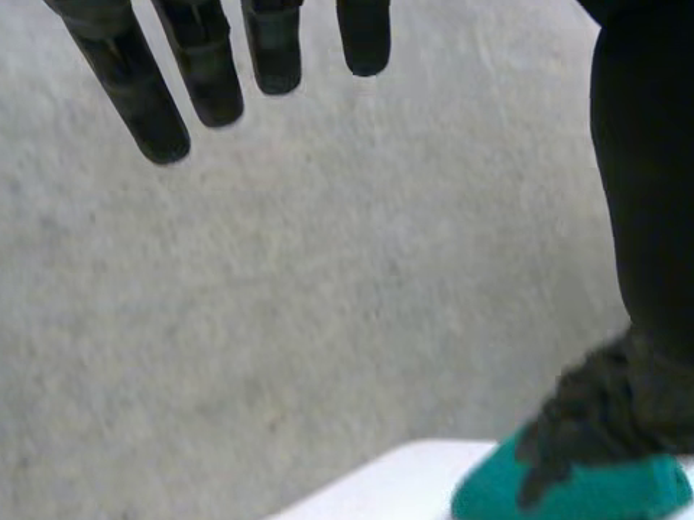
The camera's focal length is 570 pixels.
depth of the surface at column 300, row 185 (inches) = 34
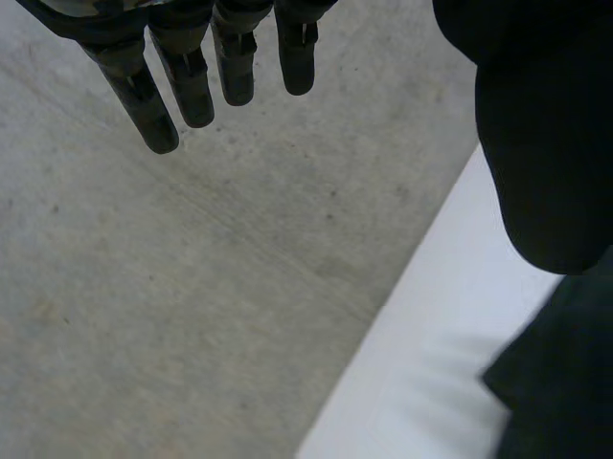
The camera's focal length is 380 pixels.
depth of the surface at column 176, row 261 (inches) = 22
